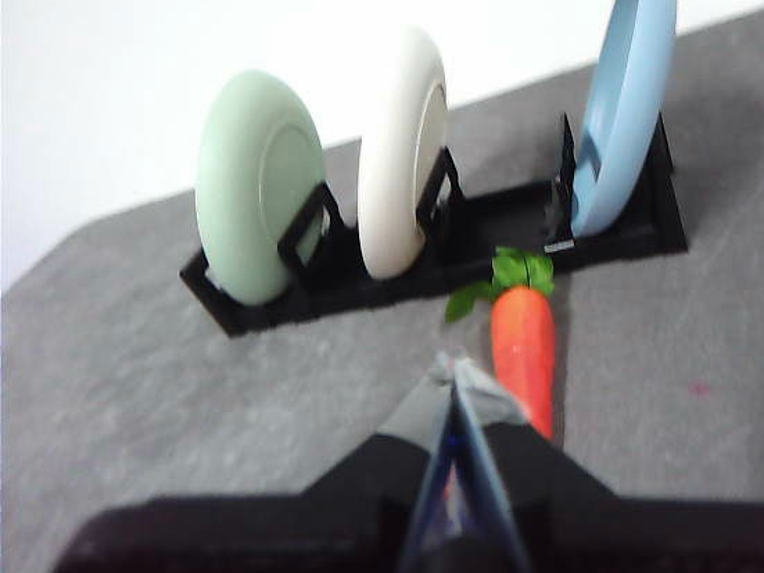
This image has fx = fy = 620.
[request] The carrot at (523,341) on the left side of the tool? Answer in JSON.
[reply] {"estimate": false}
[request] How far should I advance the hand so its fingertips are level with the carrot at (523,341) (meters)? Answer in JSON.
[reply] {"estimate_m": 0.212}
